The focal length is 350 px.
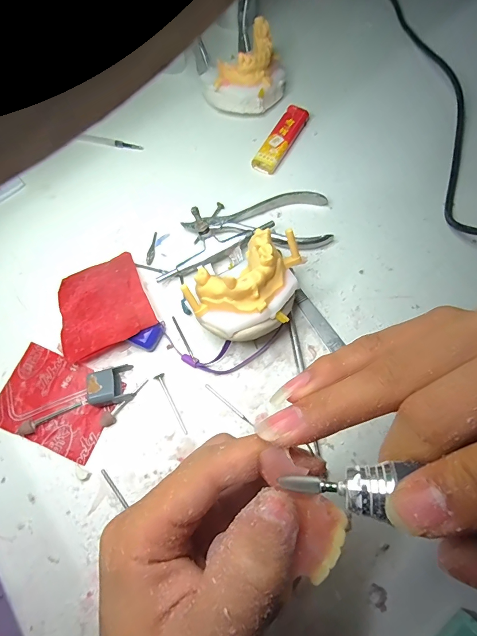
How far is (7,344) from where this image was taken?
0.893 feet

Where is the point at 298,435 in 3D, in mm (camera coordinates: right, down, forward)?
(20, 39, 118)

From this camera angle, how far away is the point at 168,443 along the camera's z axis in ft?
0.778

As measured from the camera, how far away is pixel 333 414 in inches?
4.70

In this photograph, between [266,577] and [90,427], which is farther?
[90,427]

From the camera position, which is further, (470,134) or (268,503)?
(470,134)

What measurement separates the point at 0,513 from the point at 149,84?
40.4cm

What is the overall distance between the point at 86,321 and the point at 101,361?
0.032 m

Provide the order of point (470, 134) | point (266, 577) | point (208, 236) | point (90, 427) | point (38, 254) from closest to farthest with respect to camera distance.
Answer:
point (266, 577) → point (90, 427) → point (208, 236) → point (38, 254) → point (470, 134)

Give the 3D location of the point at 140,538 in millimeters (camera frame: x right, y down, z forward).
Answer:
(-33, 75, 120)

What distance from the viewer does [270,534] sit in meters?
0.112

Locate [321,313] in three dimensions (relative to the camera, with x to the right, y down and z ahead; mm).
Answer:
(63, -4, 269)

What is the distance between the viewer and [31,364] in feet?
0.860

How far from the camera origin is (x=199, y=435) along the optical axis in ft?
0.779

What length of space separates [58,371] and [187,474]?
176mm

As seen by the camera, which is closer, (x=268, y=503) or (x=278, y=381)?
(x=268, y=503)

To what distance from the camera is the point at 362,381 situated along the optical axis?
0.125 metres

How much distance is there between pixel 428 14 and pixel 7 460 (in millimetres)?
713

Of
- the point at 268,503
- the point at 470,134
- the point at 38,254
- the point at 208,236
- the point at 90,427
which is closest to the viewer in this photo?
the point at 268,503

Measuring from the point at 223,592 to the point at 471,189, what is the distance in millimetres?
768

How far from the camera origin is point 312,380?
13.2 centimetres

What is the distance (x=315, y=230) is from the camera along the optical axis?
0.298 meters

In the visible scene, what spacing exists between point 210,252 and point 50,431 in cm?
17.2
